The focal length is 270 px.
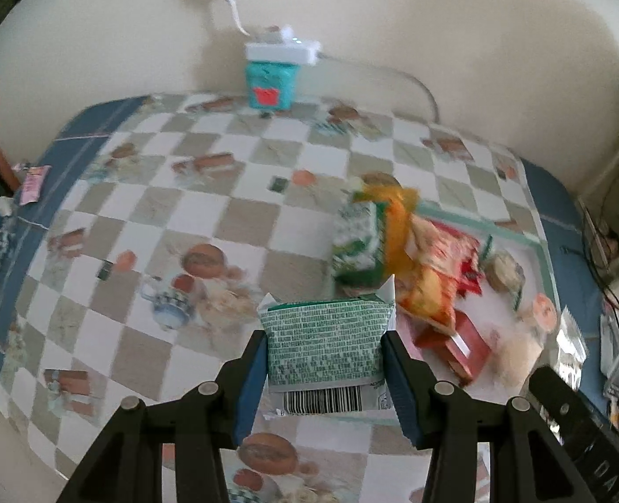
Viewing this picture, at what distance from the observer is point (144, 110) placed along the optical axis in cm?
43.2

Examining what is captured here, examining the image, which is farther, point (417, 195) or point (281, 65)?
point (281, 65)

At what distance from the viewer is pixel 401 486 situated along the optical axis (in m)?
0.168

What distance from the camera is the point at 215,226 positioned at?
0.299 meters

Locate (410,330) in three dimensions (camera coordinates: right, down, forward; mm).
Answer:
(87, 67, 215)

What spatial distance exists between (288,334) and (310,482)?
175 millimetres

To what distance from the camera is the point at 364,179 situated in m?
0.348

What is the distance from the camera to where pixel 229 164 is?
1.154 ft

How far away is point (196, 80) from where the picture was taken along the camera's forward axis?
0.446 metres

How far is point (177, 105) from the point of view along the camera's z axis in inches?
17.17

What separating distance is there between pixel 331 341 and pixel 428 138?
1.425 ft

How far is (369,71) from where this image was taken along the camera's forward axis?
1.298 ft

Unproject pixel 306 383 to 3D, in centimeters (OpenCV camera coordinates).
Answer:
(-0.2, 5.6, 10.6)

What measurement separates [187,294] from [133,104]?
514 mm

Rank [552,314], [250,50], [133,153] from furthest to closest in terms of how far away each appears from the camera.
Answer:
[133,153] > [250,50] > [552,314]

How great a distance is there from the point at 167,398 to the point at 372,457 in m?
0.198

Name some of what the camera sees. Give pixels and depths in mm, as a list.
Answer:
- green-and-white snack packet (326, 346): 110 mm
- checkered cloth (156, 211): 307 mm
- tray (540, 247): 284 mm
- white power strip (281, 53): 334 mm

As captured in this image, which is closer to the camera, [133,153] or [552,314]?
[552,314]
